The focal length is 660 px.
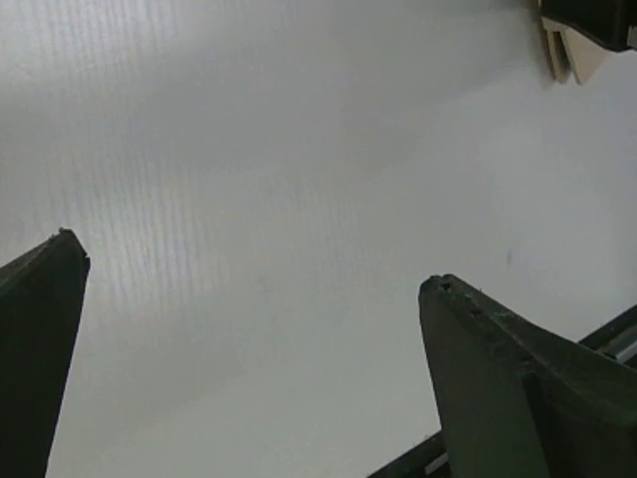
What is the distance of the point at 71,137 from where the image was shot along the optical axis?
22.8 cm

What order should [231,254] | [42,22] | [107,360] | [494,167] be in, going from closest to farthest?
[42,22]
[107,360]
[231,254]
[494,167]

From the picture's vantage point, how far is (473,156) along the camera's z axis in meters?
0.374

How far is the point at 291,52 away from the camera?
0.283 m

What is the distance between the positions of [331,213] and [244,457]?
12.0 cm

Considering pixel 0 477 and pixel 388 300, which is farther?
pixel 388 300

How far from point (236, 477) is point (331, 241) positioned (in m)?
0.117

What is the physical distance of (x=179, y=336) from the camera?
10.68 inches

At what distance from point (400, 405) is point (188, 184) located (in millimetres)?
183

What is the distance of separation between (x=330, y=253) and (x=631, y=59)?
0.295 meters

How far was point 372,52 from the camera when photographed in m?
0.313

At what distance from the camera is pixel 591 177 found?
45.8 cm

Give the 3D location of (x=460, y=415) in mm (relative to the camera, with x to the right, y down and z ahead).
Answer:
(26, 33, 125)

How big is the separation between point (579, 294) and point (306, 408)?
0.801ft

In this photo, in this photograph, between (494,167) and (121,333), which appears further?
(494,167)

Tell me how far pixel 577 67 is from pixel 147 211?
0.299 metres

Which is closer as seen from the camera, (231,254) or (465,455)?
(465,455)

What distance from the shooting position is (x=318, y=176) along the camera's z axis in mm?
304

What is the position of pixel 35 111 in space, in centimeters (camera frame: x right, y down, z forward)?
(-9.8, -4.4, 21.9)

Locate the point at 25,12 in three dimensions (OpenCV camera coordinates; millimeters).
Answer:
(-99, -77, 211)

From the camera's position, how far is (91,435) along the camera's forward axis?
253mm

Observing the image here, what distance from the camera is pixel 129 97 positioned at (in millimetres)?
240

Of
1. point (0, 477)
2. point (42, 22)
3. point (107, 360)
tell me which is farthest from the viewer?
point (107, 360)
